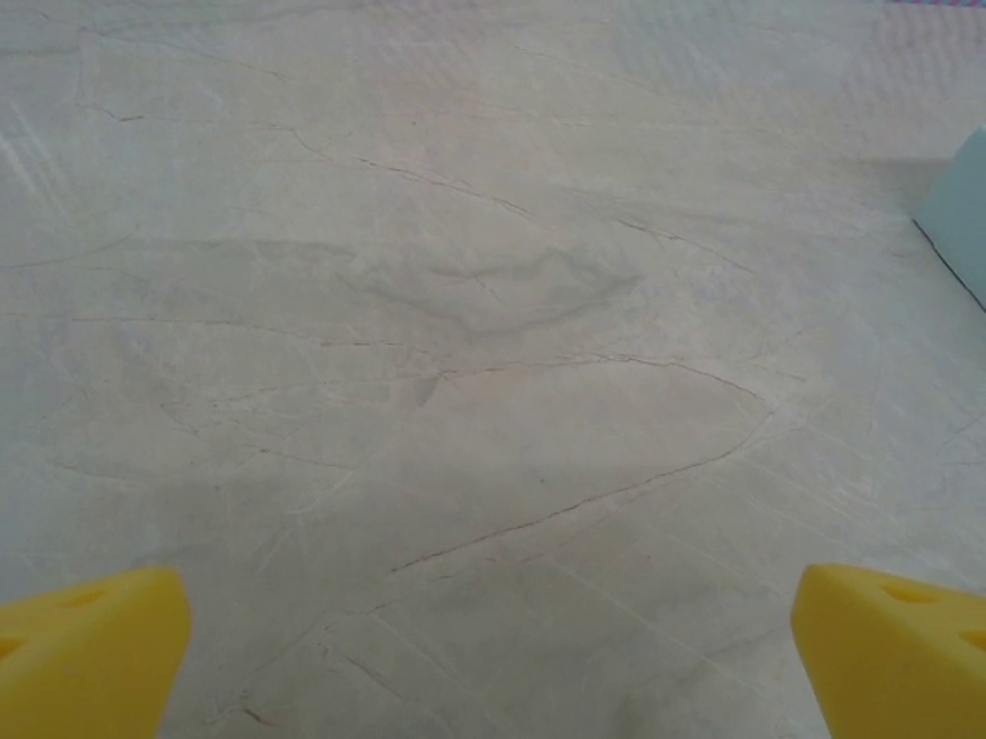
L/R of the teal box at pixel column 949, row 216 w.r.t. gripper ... Right
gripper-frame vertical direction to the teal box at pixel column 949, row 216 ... Up
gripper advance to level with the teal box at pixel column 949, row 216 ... 158 millimetres
